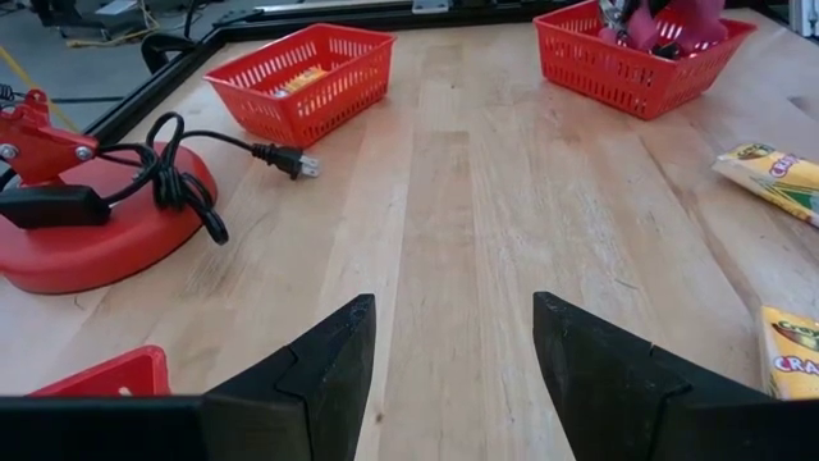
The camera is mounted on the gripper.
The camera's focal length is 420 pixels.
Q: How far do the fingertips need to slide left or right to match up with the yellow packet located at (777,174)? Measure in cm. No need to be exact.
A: Estimate: 22 centimetres right.
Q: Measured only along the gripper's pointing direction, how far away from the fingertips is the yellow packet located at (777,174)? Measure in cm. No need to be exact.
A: 16 centimetres or so.
